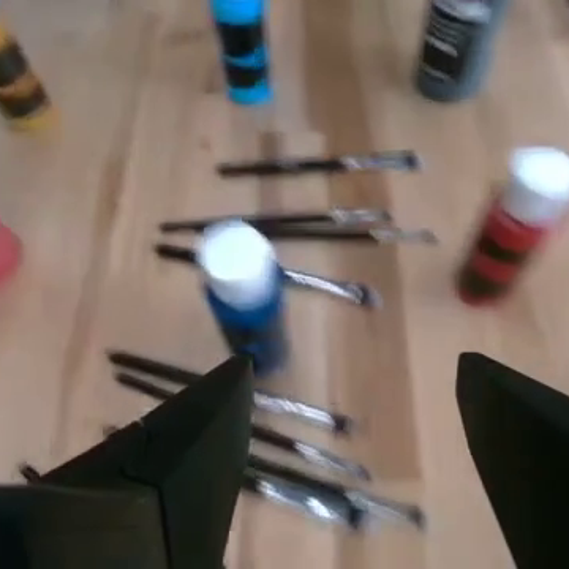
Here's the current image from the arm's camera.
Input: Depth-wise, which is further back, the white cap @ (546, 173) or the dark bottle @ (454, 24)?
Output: the dark bottle
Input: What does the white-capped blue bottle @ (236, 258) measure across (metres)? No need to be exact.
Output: 0.03 m
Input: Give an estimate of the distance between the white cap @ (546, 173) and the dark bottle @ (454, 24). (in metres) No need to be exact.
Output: 0.16 m
